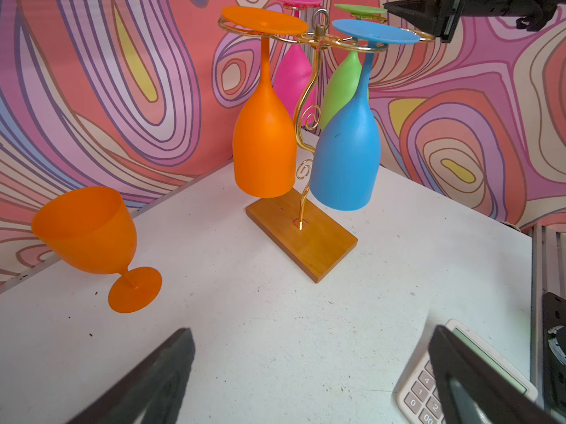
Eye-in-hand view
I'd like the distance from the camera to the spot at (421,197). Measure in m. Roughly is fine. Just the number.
0.57
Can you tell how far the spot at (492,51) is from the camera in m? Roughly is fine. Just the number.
0.43
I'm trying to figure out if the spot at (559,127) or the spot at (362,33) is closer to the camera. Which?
spot at (362,33)
